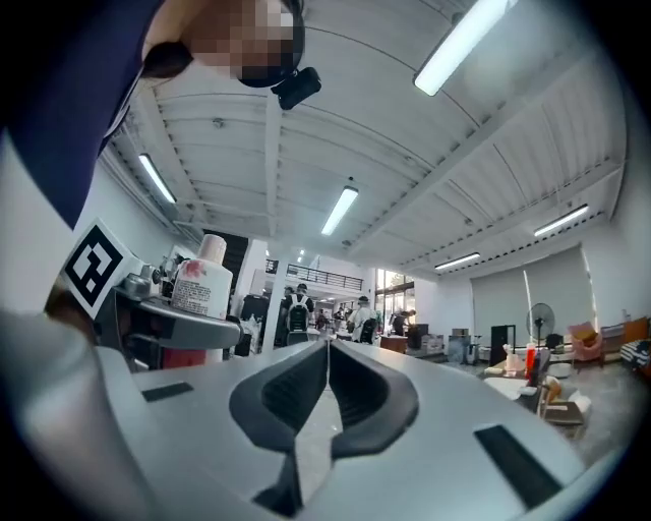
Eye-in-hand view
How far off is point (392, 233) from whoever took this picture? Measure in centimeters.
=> 305.3 cm
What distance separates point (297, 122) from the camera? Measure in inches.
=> 51.8 in
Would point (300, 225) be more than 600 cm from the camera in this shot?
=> no
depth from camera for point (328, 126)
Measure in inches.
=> 53.0 in
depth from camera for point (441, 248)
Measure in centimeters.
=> 324.6 cm
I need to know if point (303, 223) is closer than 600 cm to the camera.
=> yes
